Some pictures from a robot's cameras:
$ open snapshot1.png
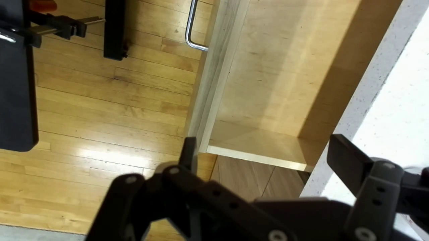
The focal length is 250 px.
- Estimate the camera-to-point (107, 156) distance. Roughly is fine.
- Along the camera's viewing axis, point (107, 156) is 53 inches out.
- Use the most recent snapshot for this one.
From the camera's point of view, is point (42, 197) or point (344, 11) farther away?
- Of point (344, 11) and point (42, 197), the more remote from the camera is point (42, 197).
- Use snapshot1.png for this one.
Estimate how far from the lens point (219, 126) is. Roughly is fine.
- Point (219, 126) sits 17 inches from the camera.
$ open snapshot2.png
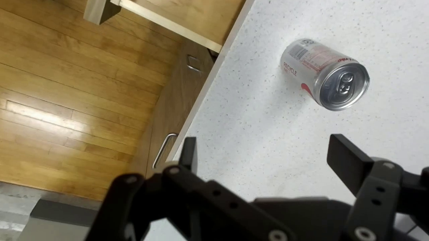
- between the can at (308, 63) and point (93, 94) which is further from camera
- Of the can at (308, 63) and point (93, 94), the one with the larger depth is point (93, 94).
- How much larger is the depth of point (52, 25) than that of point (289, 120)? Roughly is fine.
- The front-to-back separation from point (289, 120) back to point (52, 25) is 27 inches.
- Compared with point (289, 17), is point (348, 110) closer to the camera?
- No
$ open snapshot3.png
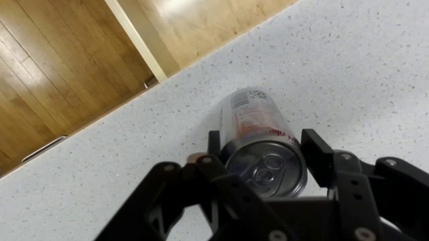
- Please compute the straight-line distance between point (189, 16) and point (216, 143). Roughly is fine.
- Measured point to point, point (189, 16) and point (216, 143) are 11 inches apart.
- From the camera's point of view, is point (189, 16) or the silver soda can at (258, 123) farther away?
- Looking at the silver soda can at (258, 123) and point (189, 16), the one further back is point (189, 16).
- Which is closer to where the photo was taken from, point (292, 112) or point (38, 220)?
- Depth-wise, of point (292, 112) and point (38, 220), the nearer is point (292, 112).
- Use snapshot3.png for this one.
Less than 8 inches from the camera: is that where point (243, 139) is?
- Yes
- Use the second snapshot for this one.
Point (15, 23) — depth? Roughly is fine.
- Point (15, 23) is at a depth of 41 inches.
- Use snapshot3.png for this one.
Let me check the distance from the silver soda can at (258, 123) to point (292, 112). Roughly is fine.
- Straight-line distance, the silver soda can at (258, 123) to point (292, 112): 4 inches.
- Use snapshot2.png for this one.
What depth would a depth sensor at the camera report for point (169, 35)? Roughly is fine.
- Seen from the camera, point (169, 35) lies at a depth of 45 inches.
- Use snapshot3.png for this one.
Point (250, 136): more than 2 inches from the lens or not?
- Yes
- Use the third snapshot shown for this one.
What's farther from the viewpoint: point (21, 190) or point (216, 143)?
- Given point (21, 190) and point (216, 143), the farther one from the lens is point (21, 190).
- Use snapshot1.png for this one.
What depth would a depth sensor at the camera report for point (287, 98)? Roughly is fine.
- Relative to the camera, point (287, 98) sits at a depth of 17 inches.
